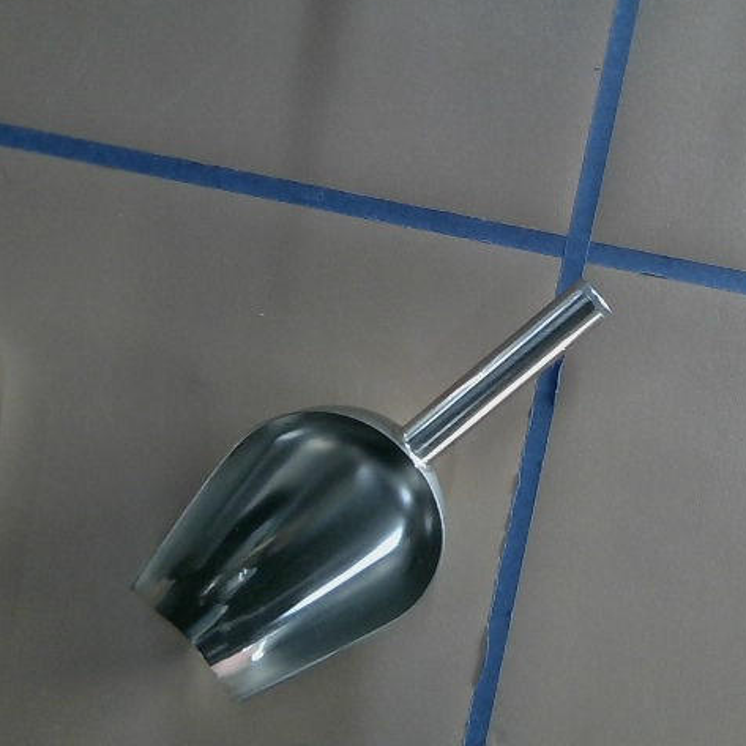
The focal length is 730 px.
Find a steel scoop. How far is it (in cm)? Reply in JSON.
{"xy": [308, 541], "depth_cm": 30.2}
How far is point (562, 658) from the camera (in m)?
0.34
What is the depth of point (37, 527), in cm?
33.3
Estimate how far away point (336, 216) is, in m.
0.33
